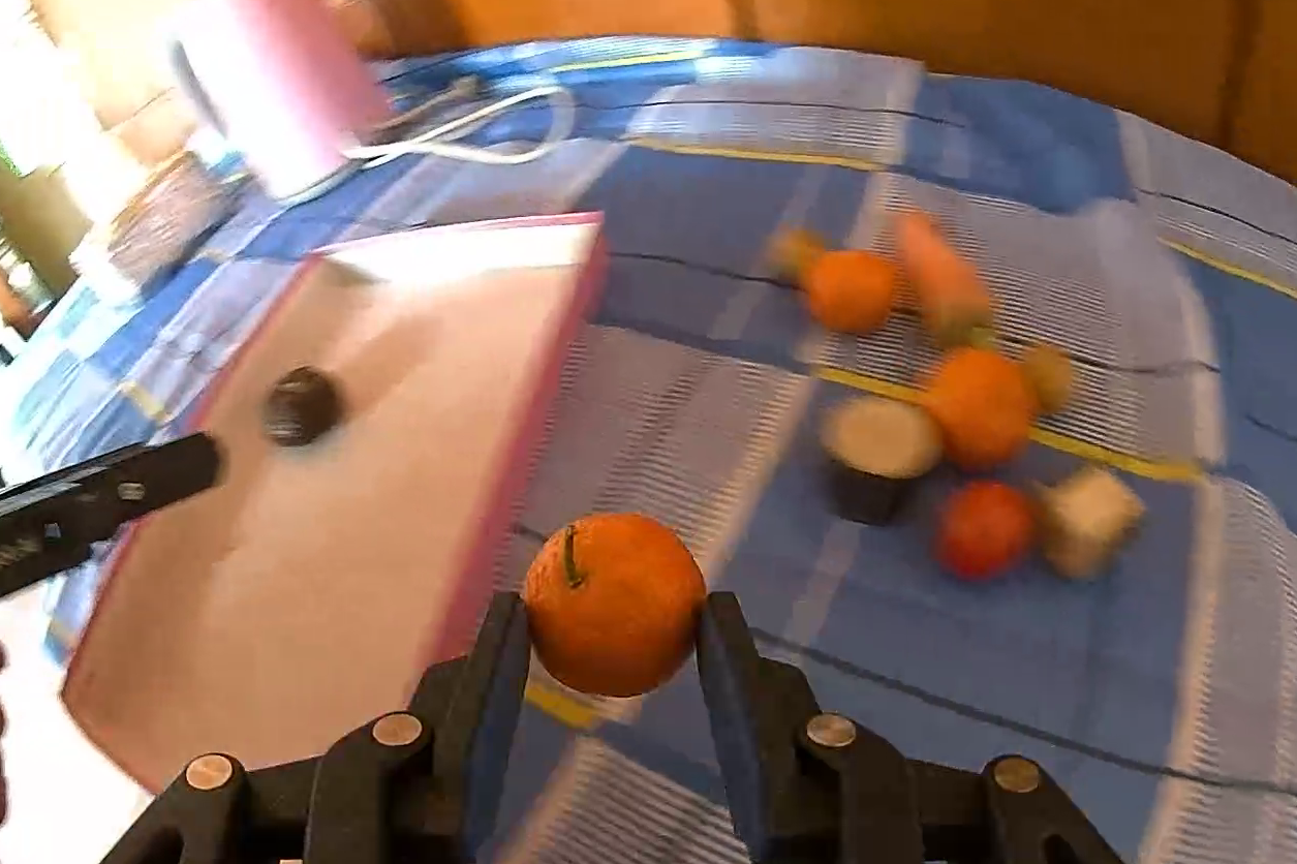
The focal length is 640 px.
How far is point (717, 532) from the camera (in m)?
0.205
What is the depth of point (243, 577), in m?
0.240
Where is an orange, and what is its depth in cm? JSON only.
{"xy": [611, 592], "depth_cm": 11.4}
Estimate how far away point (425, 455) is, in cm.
25.7
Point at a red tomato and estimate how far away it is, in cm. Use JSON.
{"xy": [984, 536], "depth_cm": 15.9}
